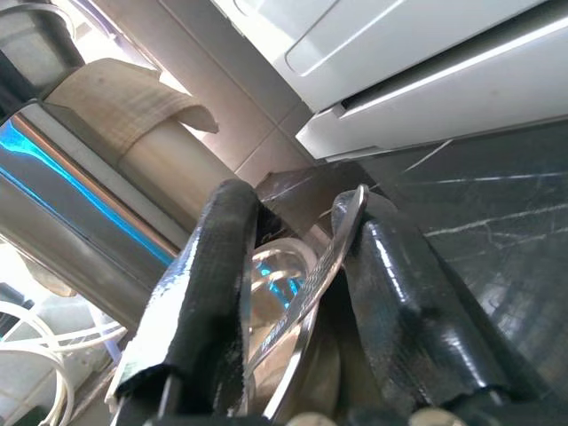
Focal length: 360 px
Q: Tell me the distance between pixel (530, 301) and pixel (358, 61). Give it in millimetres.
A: ~252 mm
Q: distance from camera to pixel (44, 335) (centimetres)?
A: ~45.1 cm
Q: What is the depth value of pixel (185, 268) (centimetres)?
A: ~6.3 cm
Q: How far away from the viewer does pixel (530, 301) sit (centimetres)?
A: ~13.1 cm
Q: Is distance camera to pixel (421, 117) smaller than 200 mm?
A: nope
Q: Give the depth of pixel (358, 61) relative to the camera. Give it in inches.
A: ~12.6 in
